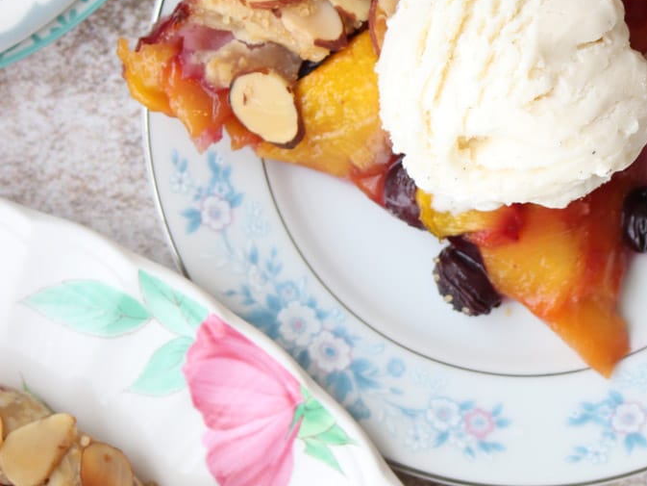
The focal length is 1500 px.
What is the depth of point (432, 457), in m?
0.334
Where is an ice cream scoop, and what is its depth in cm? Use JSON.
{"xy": [512, 82], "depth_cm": 29.4}
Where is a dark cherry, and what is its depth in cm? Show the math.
Position in the image: (464, 278)
Endpoints: (448, 243), (483, 312)
Size in the image = √((483 - 448)² + (312 - 243)²) = 77 px
Actual size ≈ 1.7 cm
Depth = focal length × actual size / size in the image = 1500 × 1.7 / 77 = 33.1 cm
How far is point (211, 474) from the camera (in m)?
0.339
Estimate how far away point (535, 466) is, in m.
0.332
